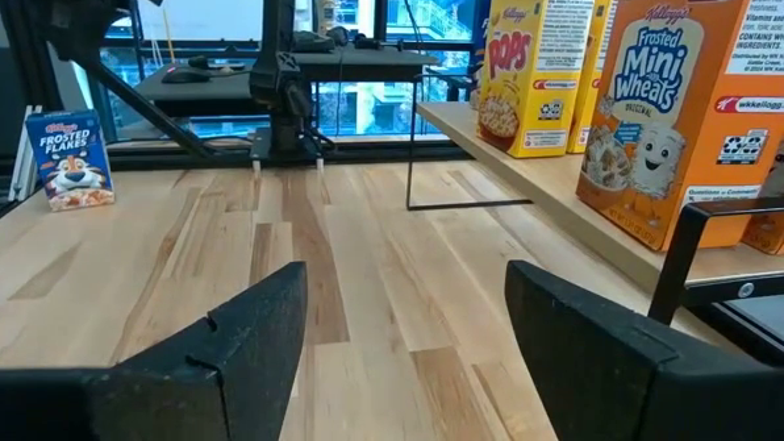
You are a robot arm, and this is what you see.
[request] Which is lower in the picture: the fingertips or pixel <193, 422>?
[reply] In the picture, pixel <193, 422> appears lower than the fingertips.
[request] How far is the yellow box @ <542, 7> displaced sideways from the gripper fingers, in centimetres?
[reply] From here, 10.3 cm to the right.
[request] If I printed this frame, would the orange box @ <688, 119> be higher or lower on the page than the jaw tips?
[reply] The orange box @ <688, 119> is higher in the frame.
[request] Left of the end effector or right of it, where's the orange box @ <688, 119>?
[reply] Looks like right.
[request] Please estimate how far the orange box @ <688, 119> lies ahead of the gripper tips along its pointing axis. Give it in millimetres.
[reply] 84 mm from the fingertips.
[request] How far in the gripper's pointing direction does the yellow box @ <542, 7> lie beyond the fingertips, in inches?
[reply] It's 8.4 in.
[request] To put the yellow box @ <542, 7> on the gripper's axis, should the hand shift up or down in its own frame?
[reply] Shift up.
